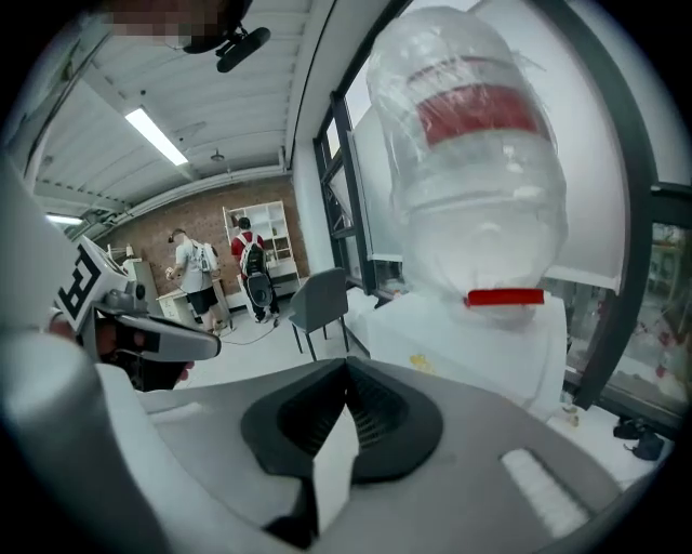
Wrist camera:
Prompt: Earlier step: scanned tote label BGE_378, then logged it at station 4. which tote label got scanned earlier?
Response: BGE_378

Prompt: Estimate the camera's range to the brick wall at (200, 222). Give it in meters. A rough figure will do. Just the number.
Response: 2.5

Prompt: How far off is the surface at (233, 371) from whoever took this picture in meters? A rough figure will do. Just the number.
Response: 1.3

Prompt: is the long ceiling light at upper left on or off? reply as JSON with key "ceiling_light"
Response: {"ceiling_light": "on"}

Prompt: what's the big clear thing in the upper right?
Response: It's a large plastic water bottle with a red band around it.

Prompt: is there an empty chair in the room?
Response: yes, a grey one

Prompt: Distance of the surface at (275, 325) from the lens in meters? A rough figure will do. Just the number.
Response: 2.2

